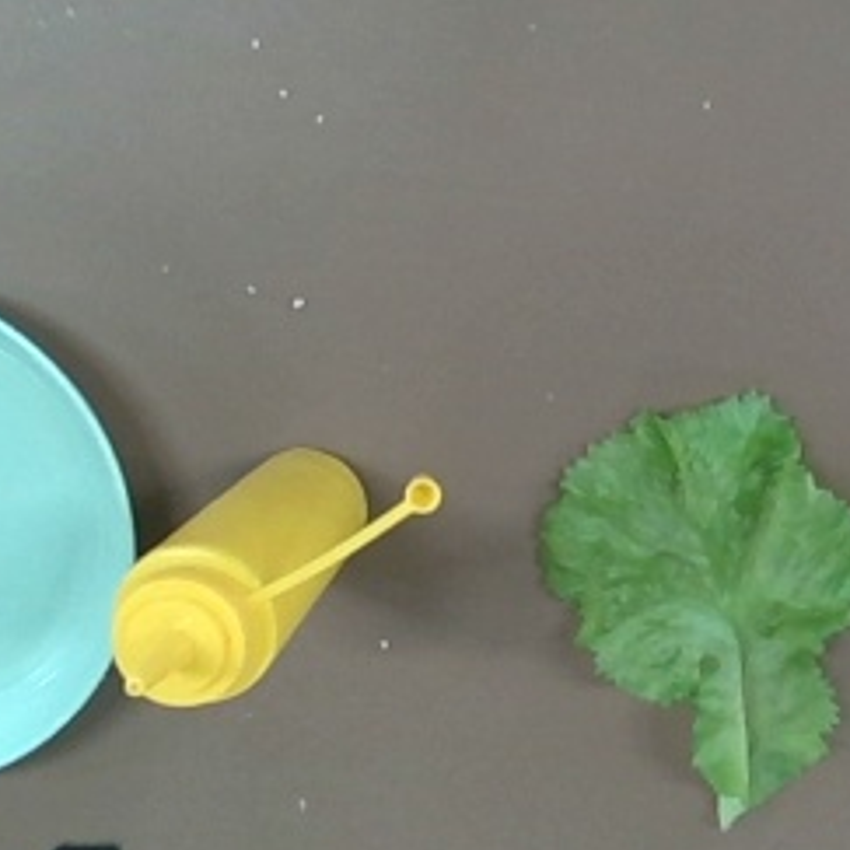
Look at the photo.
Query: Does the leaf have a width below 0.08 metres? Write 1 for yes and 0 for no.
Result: 0
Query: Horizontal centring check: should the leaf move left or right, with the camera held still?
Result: Left
